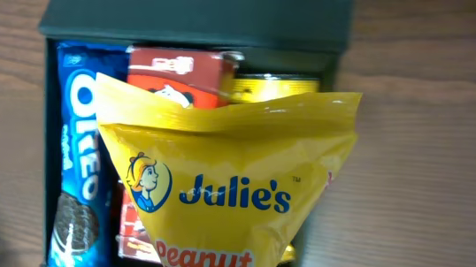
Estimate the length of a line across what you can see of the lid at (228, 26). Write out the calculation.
Actual span ≈ 19.7 cm
Opposite edges: (40, 26), (349, 26)
Apparent span = 349 − 40 = 309 px
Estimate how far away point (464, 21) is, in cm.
20.5
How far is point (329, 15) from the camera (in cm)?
15.8
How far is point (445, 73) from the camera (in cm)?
21.2
